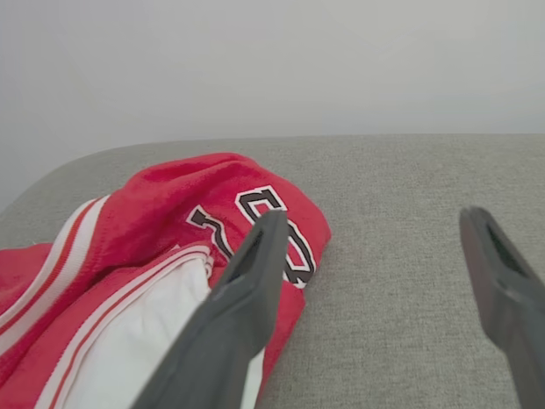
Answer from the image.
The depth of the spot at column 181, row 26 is 20.9 inches.
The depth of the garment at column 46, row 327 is 10.1 inches.
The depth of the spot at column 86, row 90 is 24.2 inches.
